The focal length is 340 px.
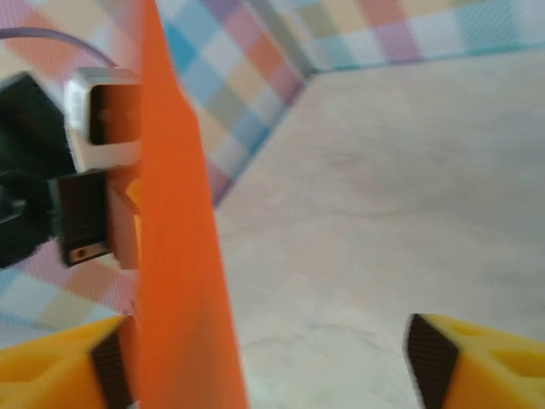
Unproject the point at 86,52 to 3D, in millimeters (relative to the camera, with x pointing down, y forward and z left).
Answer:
(-302, 652, 358)

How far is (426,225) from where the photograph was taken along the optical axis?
458 millimetres

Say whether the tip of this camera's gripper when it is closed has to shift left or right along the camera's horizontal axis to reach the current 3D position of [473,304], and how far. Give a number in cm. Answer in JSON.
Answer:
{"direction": "right", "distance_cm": 22.6}

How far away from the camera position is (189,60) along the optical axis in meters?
0.773

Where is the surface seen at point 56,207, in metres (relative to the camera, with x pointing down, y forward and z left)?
(0.001, 0.210, 0.134)

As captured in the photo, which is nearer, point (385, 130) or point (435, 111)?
point (435, 111)

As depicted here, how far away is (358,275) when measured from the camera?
1.578ft

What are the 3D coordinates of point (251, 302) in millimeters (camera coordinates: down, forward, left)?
(169, 583, 29)

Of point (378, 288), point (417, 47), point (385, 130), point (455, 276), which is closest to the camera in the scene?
point (455, 276)

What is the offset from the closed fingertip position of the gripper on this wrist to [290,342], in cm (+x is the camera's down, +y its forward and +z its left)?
(16.6, 39.6, -3.1)

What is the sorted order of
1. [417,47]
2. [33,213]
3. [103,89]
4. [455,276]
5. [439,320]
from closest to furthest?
[439,320] → [103,89] → [33,213] → [455,276] → [417,47]

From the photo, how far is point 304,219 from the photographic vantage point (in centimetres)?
61.7

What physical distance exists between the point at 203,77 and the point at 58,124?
594 mm

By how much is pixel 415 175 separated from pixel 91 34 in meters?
0.659

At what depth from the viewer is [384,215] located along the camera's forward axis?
1.677ft

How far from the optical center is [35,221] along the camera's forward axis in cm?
28.1

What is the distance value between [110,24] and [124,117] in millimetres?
590

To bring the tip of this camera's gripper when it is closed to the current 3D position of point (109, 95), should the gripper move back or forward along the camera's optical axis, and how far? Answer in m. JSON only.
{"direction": "forward", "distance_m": 0.110}

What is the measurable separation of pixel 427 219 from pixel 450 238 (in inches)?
1.77

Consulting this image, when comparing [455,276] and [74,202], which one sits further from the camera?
[455,276]

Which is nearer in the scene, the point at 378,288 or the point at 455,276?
the point at 455,276

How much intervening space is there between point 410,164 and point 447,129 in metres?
0.078

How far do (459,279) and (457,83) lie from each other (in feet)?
1.169

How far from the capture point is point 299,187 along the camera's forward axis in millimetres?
679

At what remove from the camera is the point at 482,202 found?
42.6 centimetres

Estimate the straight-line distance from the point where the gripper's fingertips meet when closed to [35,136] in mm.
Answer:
252

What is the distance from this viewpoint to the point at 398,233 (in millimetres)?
478
